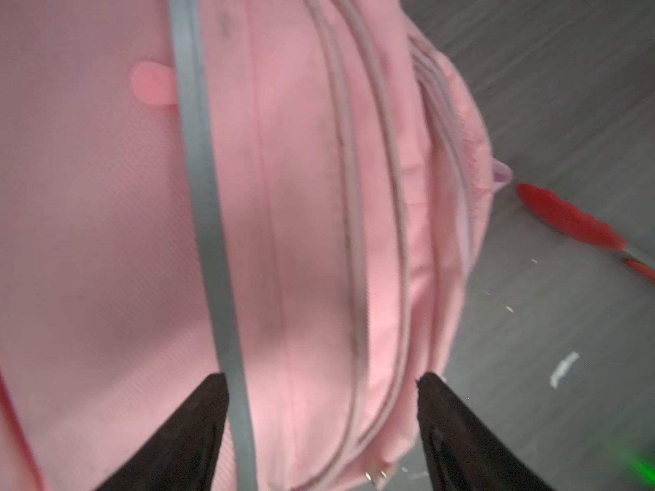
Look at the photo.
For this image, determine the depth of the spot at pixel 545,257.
23.2 cm
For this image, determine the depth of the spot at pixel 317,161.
10.4 cm
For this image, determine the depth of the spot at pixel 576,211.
22.5 cm
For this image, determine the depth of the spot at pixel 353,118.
10.6 cm
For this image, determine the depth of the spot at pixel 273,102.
10.1 cm
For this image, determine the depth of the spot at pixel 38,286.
9.9 cm
